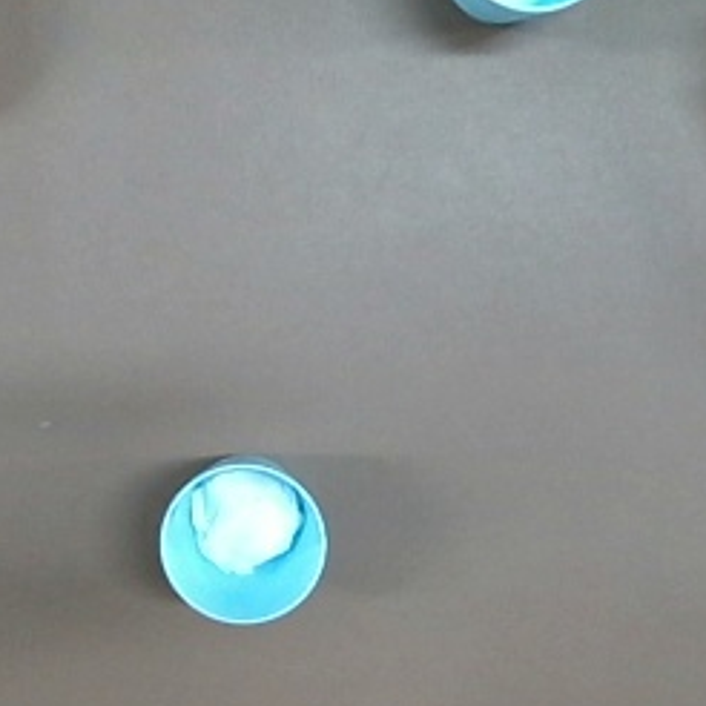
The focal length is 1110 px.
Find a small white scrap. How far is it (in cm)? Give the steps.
Location: (245, 515)
Edge pixels: (199, 540), (294, 493)
Size in the image = √((294 − 199)² + (540 − 493)²) = 106 px
Actual size ≈ 5.6 cm
Depth = focal length × actual size / size in the image = 1110 × 5.6 / 106 = 58.6 cm
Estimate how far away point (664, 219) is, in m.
0.562
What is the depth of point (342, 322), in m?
0.571
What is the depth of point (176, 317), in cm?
56.8
